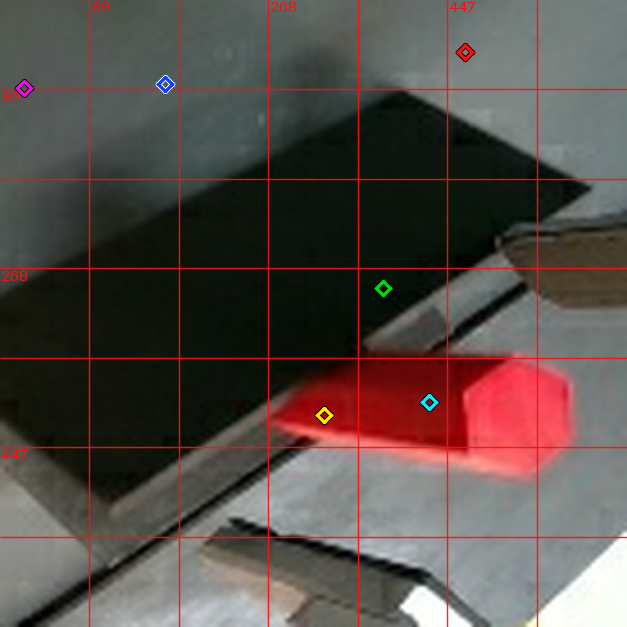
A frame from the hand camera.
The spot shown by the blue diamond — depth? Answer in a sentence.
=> The distance between the lens and the spot shown by the blue diamond is 14.0 cm.
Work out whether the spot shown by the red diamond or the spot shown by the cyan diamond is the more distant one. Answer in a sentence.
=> Comparing how far the spot shown by the red diamond and the spot shown by the cyan diamond are from the camera, the farther is the spot shown by the red diamond.
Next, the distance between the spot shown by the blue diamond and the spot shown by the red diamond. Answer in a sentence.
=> A straight line from the spot shown by the blue diamond to the spot shown by the red diamond would be 9.0 cm long.
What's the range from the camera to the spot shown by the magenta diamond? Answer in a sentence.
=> The z-distance from the camera to the spot shown by the magenta diamond is 12.0 cm.
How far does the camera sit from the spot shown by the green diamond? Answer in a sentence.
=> The distance between the lens and the spot shown by the green diamond is 16.1 cm.
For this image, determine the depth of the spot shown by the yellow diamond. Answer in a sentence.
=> Along the camera's viewing axis, the spot shown by the yellow diamond is 15.4 cm out.
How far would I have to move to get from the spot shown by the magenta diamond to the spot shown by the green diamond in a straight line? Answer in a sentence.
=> The segment joining the spot shown by the magenta diamond and the spot shown by the green diamond has a length of 7.1 cm.
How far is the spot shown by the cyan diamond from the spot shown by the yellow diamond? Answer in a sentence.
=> Going straight from the spot shown by the cyan diamond to the spot shown by the yellow diamond covers 2.7 cm.
